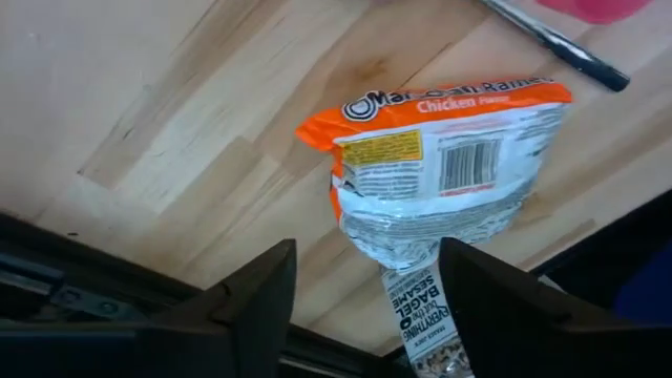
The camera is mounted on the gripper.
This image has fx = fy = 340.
Which way is the sesame bagel packet near x=420, y=319 from the fingertips, left or right, and how far in cm?
Looks like 4 centimeters right.
Estimate the sideways and vertical offset of the thin pen near x=557, y=43 from the gripper's line of sight. Measure in cm.
That's 10 centimeters right and 7 centimeters up.
What's the vertical misalignment between the gripper heading and the sesame bagel packet near x=420, y=319, seen in the wrist cam in cm?
9 centimeters down relative to the gripper axis.
Determine if the end effector, advanced 10 centimeters along its pointing direction, would still be short of the thin pen near x=557, y=43. Write 1 for yes and 0 for no.
0
